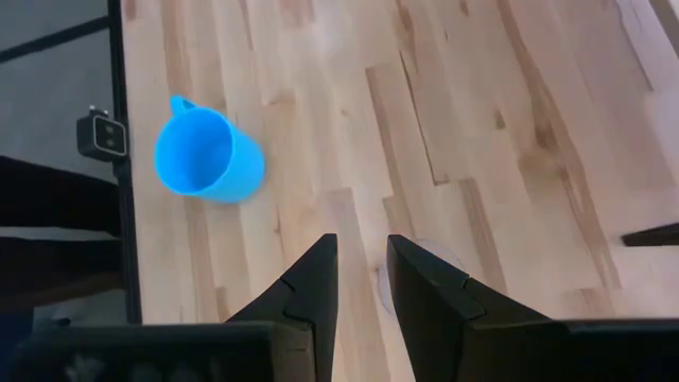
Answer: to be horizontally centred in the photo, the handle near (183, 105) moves right.
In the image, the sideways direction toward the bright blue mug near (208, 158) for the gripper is left.
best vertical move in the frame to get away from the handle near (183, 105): down
